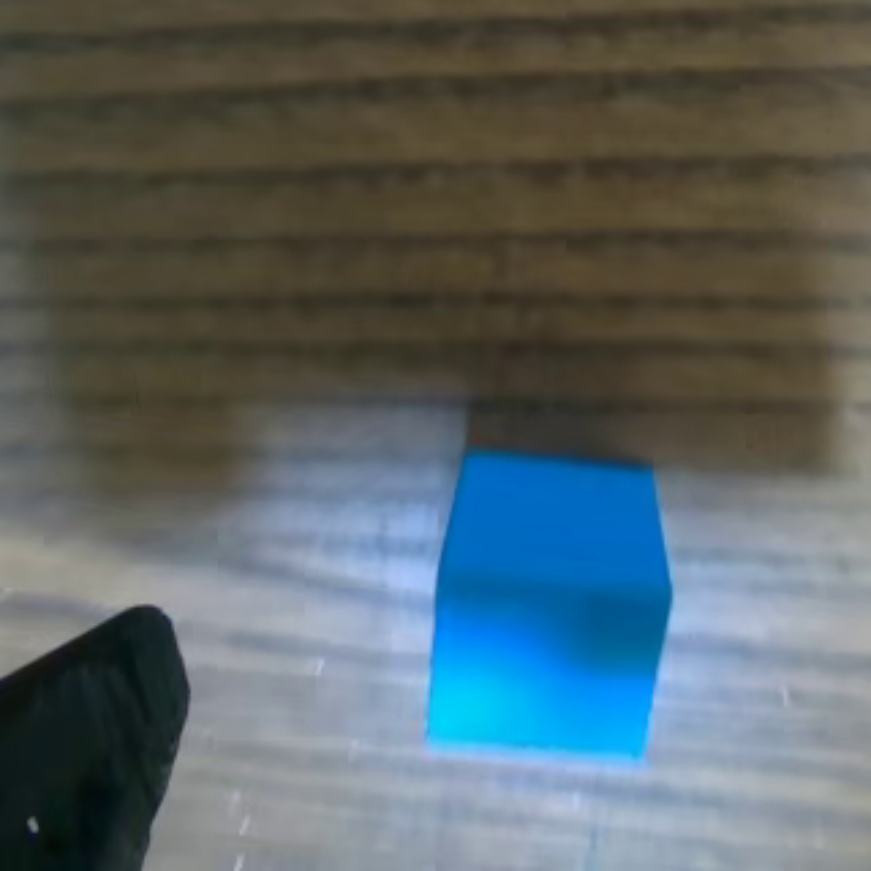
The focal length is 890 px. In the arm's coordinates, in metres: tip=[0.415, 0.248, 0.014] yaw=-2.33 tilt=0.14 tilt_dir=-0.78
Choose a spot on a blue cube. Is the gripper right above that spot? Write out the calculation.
Blue cube: pixel (551, 602)
Where the gripper would land: (565, 656)
Offset right in the image: about -0.002 m
Offset up in the image: about 0.006 m
Image right, in the arm's axes = (cos(yaw), sin(yaw)) = (cos(-2.33), sin(-2.33)) = (-0.688, -0.725)
Image up, in the arm's axes = (-sin(yaw), cos(yaw)) = (0.725, -0.688)
Move = offset right * image right + offset up * image up = -0.002 * (-0.688, -0.725) + 0.006 * (0.725, -0.688) = (0.006, -0.003) m
Goal = tip + move = (0.415, 0.248) + (0.006, -0.003) = (0.421, 0.245) m
Distance to move = sqrt(0.006^2 + (-0.003)^2) = 0.007 m
Lined up (within 0.02 m)? 0.007 < 0.02, so yes
